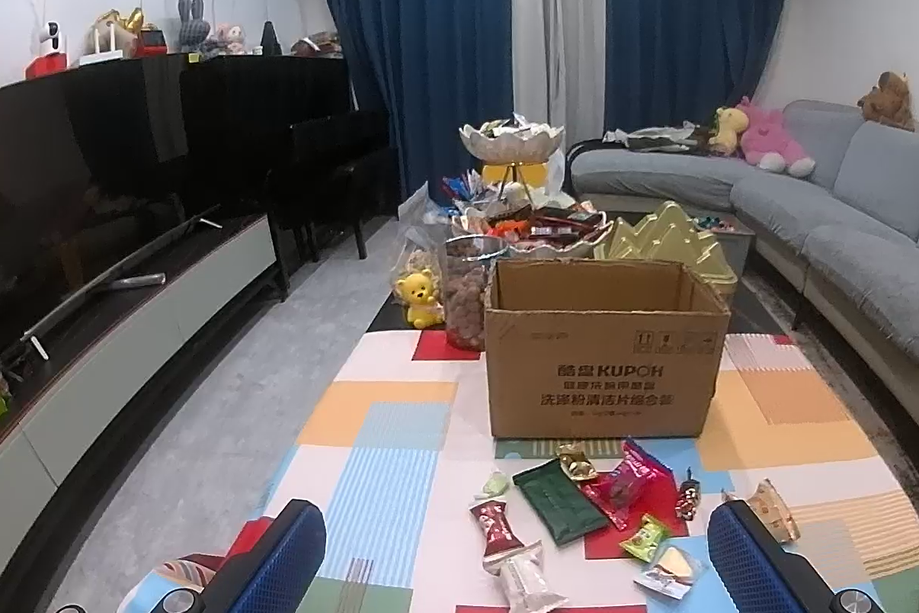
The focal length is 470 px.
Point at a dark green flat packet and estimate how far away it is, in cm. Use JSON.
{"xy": [561, 501], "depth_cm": 41.7}
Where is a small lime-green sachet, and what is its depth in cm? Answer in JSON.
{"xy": [643, 534], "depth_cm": 37.4}
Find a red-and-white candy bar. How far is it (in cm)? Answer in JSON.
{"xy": [494, 524], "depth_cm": 38.7}
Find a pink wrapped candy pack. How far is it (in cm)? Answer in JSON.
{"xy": [625, 480], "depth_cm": 40.6}
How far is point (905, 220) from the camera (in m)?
1.341
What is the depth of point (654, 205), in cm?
200.9
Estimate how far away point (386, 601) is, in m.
0.340
